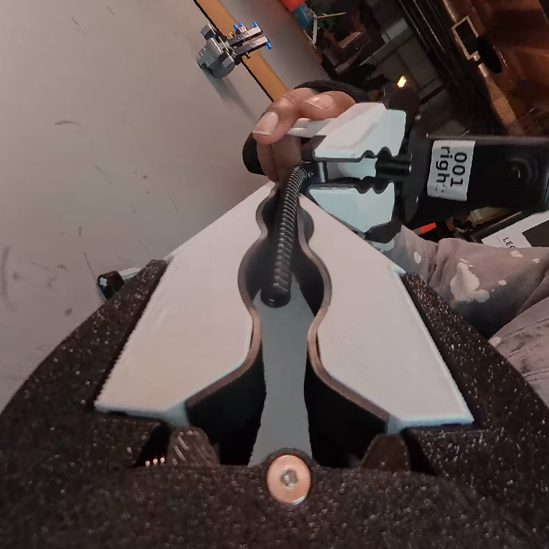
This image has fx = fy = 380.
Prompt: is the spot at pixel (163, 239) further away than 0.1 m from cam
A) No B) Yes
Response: B

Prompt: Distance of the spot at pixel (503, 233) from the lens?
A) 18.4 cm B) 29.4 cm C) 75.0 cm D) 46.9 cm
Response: C

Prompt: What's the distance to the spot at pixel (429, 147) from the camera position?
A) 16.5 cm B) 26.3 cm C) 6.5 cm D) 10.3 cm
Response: B

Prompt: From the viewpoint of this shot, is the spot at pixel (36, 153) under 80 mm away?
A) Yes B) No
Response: B

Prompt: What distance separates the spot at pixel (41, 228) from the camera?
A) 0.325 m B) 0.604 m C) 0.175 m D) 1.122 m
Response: C

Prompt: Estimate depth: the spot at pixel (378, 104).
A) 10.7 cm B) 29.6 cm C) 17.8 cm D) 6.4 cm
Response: C

